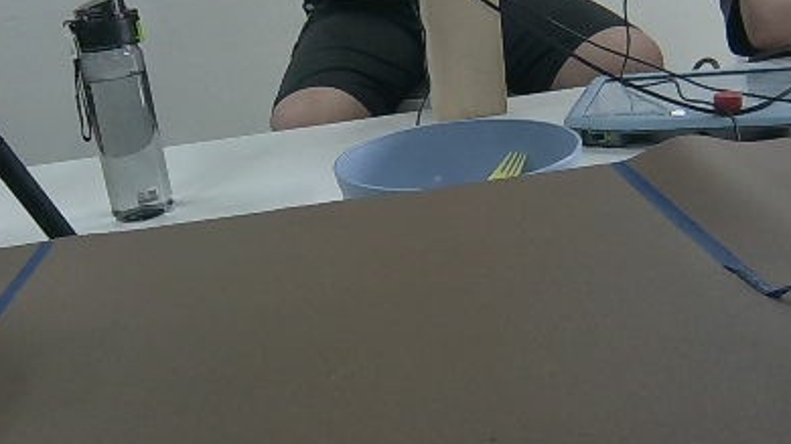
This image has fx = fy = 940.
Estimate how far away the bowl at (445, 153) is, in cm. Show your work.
Physical span ≈ 19.8 cm
Edge pixels: (335, 172), (577, 133)
Apparent span = √((577 − 335)² + (172 − 133)²) = 245 px
Distance from the camera = focal length × physical span ÷ apparent span = 940 × 19.8 ÷ 245 = 76.0 cm
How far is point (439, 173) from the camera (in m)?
0.82
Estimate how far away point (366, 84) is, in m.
1.42
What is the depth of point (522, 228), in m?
0.56
